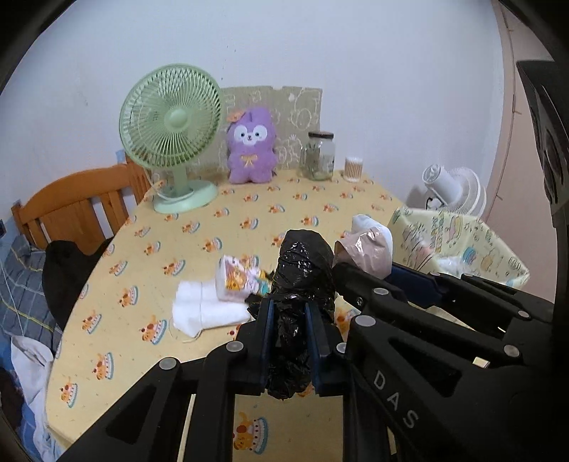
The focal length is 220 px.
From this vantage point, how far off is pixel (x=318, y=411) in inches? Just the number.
6.2
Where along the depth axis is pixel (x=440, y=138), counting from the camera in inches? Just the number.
26.5
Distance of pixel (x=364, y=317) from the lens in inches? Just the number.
2.8
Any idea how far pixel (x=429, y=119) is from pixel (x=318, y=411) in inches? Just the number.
38.1
